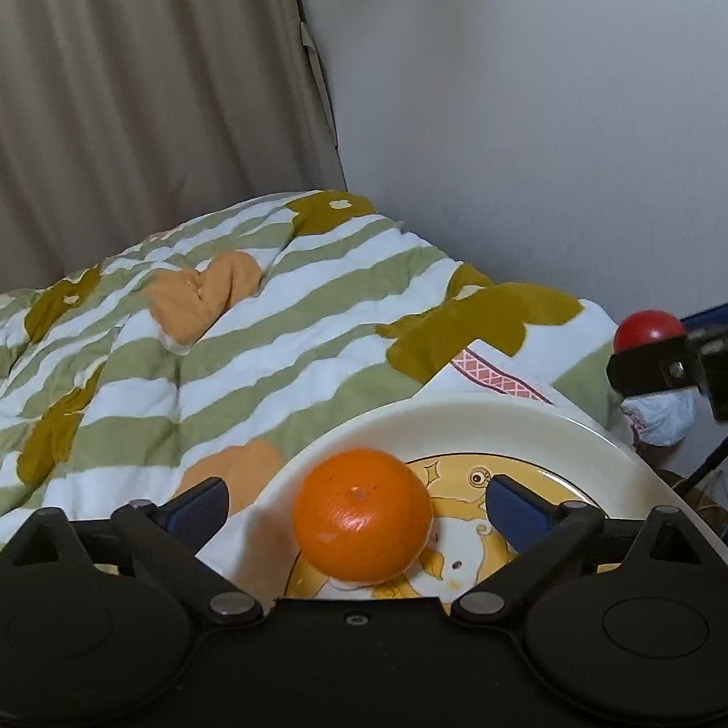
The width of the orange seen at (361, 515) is 5.7 centimeters.
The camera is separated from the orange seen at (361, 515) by 15.4 centimeters.
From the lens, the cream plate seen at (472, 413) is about 20.4 centimeters away.
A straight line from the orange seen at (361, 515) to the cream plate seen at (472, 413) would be 8.2 centimeters long.
